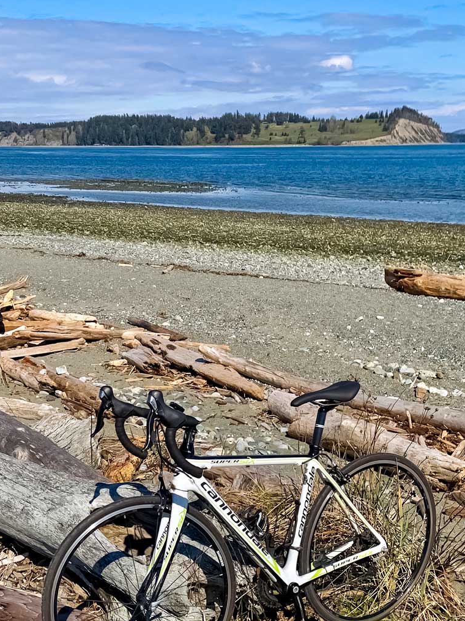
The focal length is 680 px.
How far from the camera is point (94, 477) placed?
16.8ft

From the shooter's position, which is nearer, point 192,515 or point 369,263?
point 192,515

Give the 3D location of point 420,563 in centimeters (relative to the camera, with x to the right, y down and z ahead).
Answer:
(122, 164, 441)

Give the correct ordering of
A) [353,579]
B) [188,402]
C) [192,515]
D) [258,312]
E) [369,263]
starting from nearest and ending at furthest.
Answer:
[192,515]
[353,579]
[188,402]
[258,312]
[369,263]

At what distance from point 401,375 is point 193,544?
266 inches

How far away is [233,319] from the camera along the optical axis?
504 inches

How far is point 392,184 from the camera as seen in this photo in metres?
67.0

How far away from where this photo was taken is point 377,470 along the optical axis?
4401 mm

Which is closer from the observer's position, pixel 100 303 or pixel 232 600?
pixel 232 600

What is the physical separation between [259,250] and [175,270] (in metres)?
8.50

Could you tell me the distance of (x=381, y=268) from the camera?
21732 millimetres

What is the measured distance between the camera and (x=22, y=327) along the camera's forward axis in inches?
423

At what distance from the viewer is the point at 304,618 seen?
4.02 metres

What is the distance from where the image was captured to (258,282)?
55.0 ft

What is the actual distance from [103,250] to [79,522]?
21018 mm

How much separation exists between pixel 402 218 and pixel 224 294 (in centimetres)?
2634

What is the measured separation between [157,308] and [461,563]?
957 cm

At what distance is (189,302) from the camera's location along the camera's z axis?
46.3 feet

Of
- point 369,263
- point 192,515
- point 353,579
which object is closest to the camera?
point 192,515

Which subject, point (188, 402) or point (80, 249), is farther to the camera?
point (80, 249)

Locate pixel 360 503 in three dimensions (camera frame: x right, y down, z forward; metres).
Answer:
(0.83, 1.25, 4.39)

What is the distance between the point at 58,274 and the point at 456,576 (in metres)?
13.5

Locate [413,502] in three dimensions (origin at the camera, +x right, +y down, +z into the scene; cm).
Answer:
(122, 129, 456)
